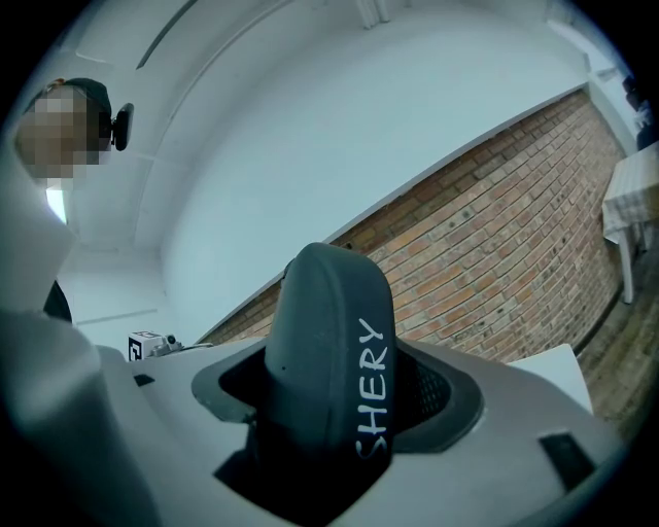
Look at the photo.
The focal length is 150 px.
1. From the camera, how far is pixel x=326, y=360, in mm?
63
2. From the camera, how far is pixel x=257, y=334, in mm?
1060
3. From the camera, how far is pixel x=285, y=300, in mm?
90
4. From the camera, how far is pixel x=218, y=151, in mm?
1012
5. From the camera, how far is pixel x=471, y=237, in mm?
536
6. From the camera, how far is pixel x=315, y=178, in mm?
665
